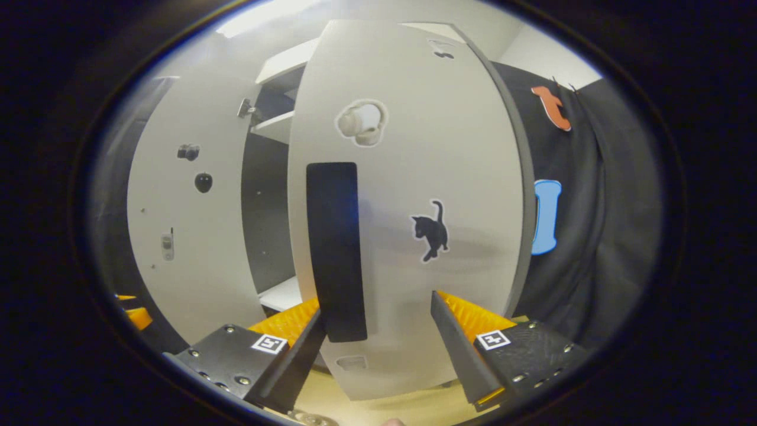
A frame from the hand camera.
Edge to edge, the black handle spans 30 millimetres.
